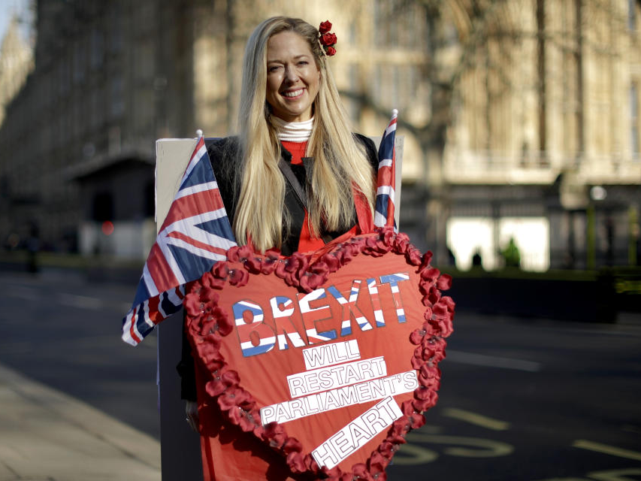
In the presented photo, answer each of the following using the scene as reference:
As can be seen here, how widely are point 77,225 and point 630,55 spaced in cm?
3869

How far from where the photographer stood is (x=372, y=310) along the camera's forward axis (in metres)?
2.60

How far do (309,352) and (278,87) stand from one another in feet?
2.60

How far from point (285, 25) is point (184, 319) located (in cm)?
92

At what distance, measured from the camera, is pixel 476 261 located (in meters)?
25.5

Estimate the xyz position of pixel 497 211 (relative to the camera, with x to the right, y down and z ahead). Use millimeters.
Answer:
(4850, -791, 25273)

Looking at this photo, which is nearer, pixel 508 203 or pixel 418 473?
pixel 418 473

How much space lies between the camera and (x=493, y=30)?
24.9m

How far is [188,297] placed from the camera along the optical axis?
2.49 metres

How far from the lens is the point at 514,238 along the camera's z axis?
2598 centimetres

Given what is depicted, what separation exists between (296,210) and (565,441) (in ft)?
15.4

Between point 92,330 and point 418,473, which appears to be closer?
point 418,473

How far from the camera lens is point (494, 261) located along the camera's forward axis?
81.1 feet

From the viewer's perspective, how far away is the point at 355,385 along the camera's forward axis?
2567 millimetres

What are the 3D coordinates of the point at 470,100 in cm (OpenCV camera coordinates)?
(636, -596, 3930)

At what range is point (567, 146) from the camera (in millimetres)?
47443

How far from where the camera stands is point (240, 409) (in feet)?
8.08

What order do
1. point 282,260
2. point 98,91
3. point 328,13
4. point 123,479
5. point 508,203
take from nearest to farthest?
point 282,260
point 123,479
point 508,203
point 328,13
point 98,91

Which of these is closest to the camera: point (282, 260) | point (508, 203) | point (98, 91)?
point (282, 260)

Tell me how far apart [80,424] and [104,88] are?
2222 inches

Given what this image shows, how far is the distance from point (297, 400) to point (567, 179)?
2346 centimetres

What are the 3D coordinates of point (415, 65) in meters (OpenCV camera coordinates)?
(4.69, -8.69, 45.73)
